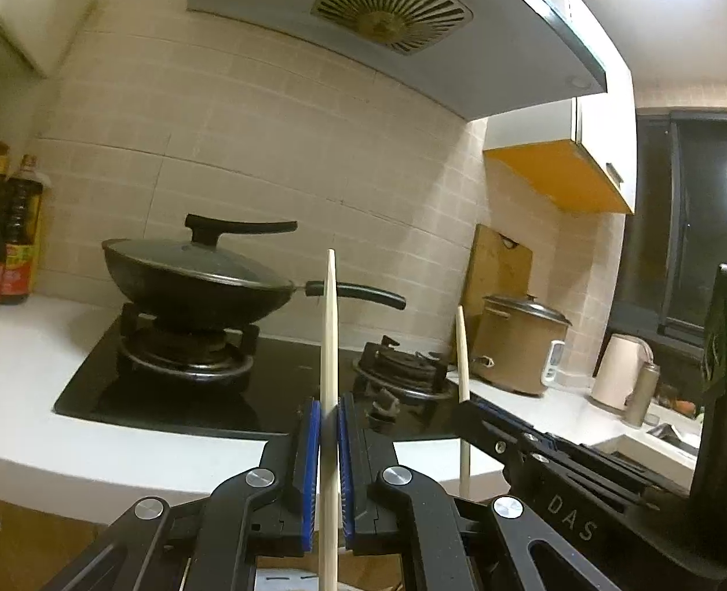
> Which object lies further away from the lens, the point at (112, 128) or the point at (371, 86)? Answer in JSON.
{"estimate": "point at (371, 86)"}
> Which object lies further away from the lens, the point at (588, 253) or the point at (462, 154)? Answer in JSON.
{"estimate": "point at (588, 253)"}
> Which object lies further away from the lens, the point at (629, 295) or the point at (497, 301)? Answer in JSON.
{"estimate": "point at (629, 295)"}
